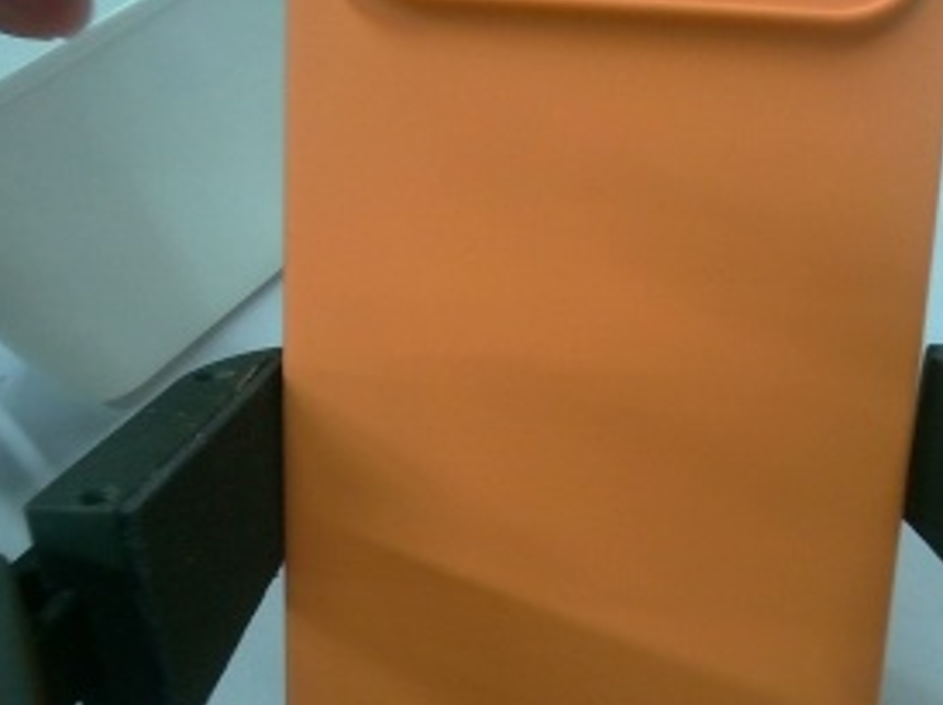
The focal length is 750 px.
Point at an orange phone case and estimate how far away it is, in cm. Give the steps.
Position in the image: (614, 173)
Opposite edges: (287, 402), (910, 402)
Apparent size = 910 - 287 = 623 px
Real size ~ 7.0 cm
Distance = focal length * real size / apparent size = 750 * 7.0 / 623 = 8.4 cm
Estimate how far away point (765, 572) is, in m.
0.083
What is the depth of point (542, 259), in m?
0.082
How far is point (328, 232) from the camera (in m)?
0.091
